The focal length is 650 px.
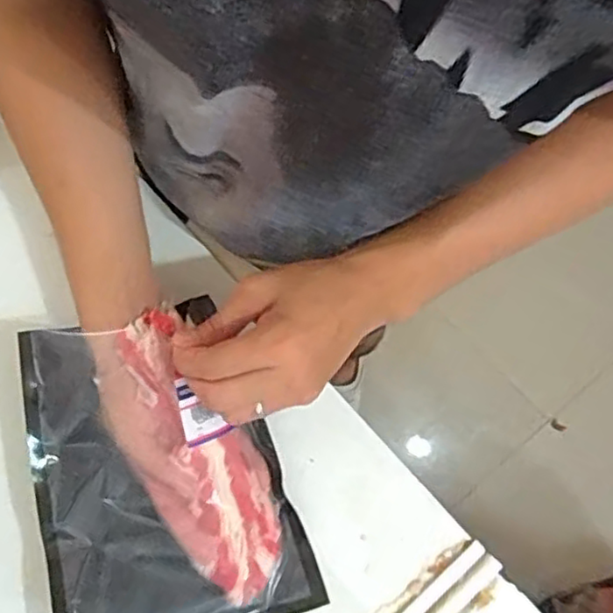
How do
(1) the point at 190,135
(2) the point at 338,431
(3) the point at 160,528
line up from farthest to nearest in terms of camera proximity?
(2) the point at 338,431
(3) the point at 160,528
(1) the point at 190,135

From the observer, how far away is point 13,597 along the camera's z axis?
1.519 feet

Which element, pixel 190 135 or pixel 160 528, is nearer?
pixel 190 135

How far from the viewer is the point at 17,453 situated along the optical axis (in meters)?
0.476

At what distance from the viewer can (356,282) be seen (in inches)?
16.81

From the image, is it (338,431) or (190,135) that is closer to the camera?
(190,135)

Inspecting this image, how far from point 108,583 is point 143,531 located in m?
0.043

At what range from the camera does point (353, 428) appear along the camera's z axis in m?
0.532

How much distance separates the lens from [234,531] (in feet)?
1.523

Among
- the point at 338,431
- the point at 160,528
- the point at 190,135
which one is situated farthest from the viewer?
the point at 338,431

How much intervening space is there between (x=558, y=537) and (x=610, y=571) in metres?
0.109

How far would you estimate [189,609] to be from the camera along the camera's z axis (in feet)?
1.502

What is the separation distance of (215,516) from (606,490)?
56.35 inches

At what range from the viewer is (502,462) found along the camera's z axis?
170.3 cm

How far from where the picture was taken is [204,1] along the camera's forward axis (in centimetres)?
27.3

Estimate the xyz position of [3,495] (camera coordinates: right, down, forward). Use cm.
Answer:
(-23.7, 14.8, 47.3)

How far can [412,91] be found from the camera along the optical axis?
0.295 metres

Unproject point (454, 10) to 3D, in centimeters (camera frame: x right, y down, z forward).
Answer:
(5.1, -10.9, 25.9)

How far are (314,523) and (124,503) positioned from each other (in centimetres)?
14.7

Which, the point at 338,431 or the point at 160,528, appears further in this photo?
the point at 338,431

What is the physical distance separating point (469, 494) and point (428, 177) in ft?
4.688

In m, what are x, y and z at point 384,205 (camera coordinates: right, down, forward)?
(0.040, -0.060, 0.405)

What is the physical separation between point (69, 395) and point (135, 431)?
5.4 cm
